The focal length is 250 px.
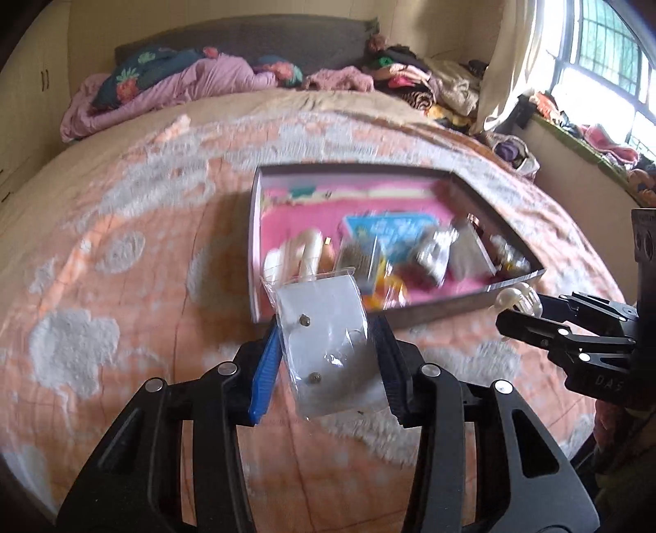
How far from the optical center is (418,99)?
129.4 centimetres

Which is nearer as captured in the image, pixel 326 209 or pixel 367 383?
pixel 367 383

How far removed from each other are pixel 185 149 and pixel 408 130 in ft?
1.90

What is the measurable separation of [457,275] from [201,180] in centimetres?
36.8

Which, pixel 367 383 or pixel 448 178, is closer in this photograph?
pixel 367 383

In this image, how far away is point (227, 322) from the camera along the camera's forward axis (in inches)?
7.15

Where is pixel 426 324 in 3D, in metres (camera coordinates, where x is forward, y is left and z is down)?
(0.199, -0.084, 0.054)

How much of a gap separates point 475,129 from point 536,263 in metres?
1.64

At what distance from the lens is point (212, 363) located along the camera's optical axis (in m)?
0.15

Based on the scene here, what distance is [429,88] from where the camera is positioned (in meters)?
1.28

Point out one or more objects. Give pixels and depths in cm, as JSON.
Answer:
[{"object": "purple blanket", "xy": [176, 90], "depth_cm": 93.8}, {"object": "white card", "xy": [328, 340], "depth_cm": 10.9}, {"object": "dark shallow tray", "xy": [431, 306], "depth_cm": 17.4}]

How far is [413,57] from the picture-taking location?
4.541 feet

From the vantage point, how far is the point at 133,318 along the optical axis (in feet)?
0.55

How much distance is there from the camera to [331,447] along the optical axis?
0.424ft

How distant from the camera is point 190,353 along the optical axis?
0.16 metres

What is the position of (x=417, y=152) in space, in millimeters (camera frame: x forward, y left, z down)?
(509, -204, -247)

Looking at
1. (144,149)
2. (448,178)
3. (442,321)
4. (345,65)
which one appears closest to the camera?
(442,321)

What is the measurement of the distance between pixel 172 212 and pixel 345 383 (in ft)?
0.97
